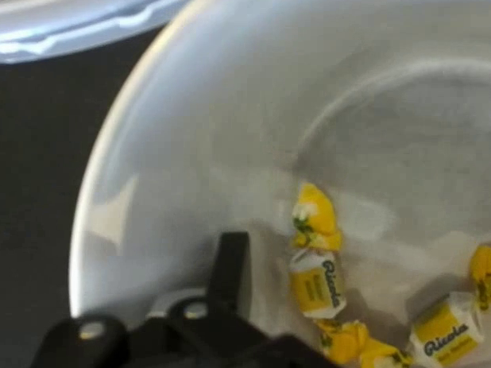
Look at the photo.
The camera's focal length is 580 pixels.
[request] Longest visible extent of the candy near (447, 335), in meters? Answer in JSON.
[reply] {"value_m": 0.025}
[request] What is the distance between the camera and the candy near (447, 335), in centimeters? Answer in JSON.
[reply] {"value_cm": 17.9}
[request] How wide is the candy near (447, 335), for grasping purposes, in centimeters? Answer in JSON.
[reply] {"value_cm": 1.8}
